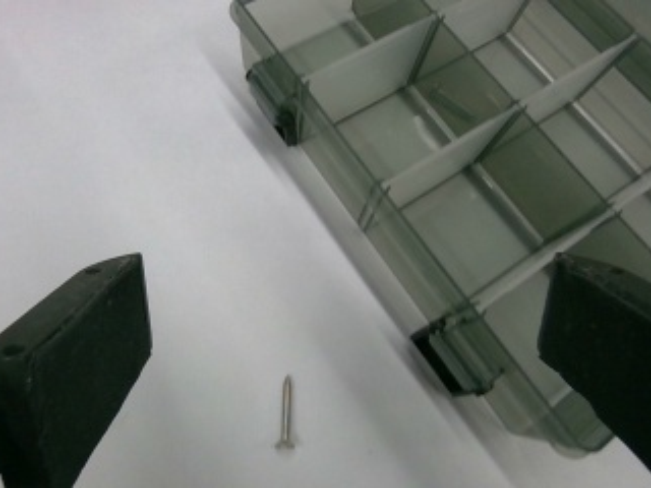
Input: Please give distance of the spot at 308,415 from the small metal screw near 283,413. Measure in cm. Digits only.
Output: 0.9
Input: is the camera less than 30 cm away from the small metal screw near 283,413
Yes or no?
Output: yes
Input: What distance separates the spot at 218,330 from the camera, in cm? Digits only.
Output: 16.5
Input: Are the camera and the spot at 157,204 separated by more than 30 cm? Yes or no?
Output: no
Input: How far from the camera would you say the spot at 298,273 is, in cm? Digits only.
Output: 17.6
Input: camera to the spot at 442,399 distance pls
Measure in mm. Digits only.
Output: 165
